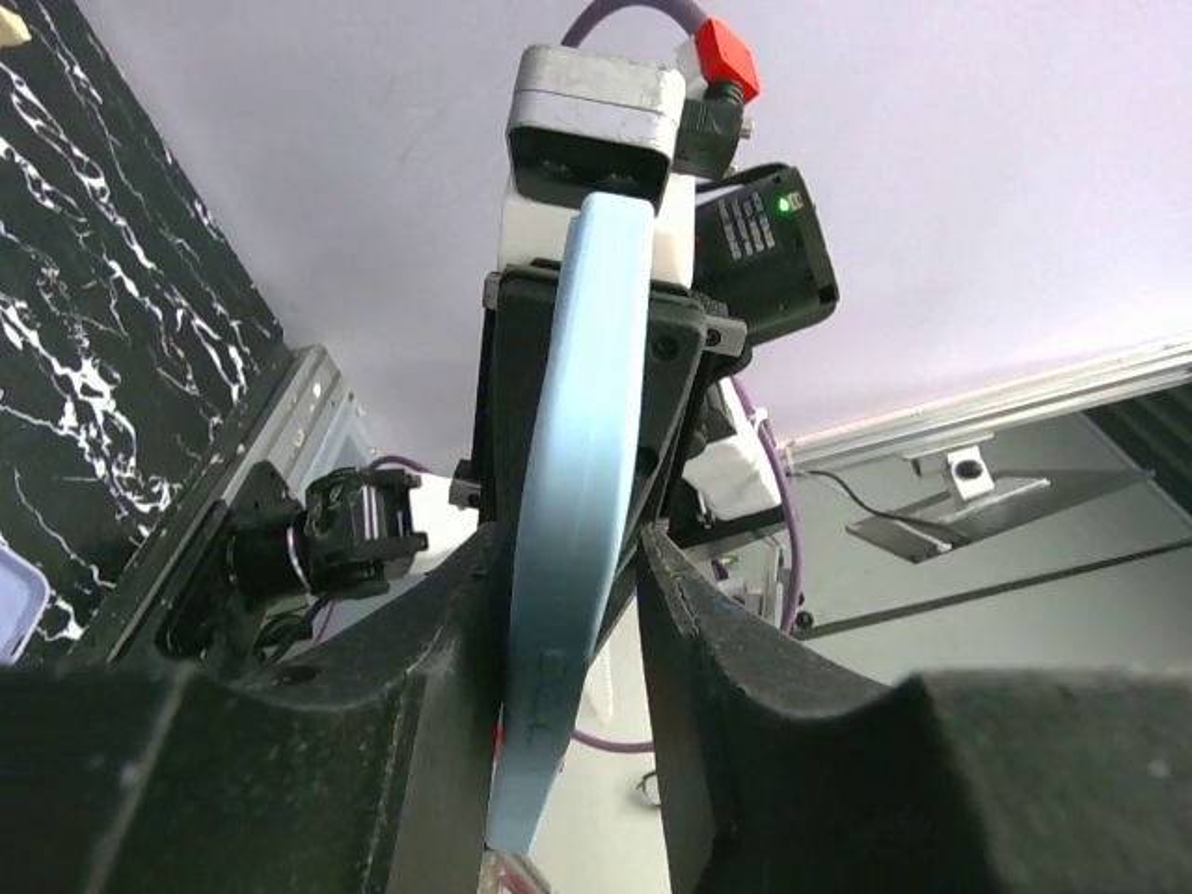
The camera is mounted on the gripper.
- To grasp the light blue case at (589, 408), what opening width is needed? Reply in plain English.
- The estimated width of the light blue case at (589, 408) is 13 millimeters.
